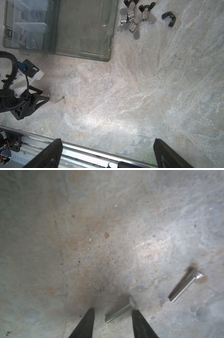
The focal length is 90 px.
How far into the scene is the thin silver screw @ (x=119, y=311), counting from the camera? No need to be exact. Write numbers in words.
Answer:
nine centimetres
